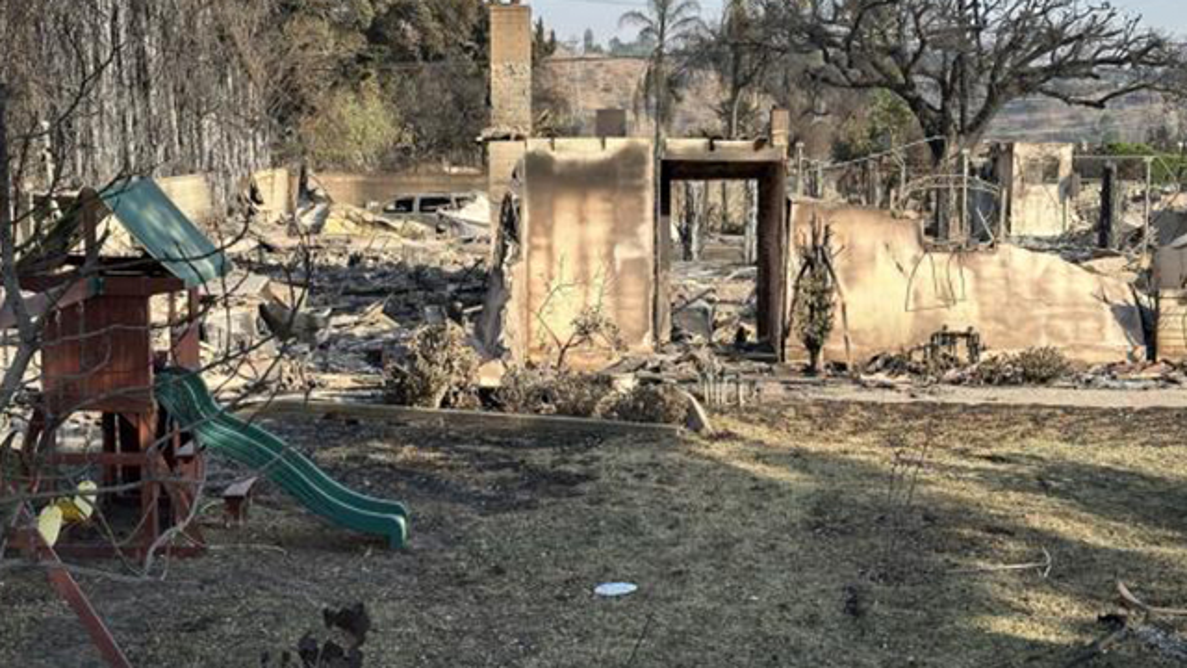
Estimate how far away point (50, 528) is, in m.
5.758
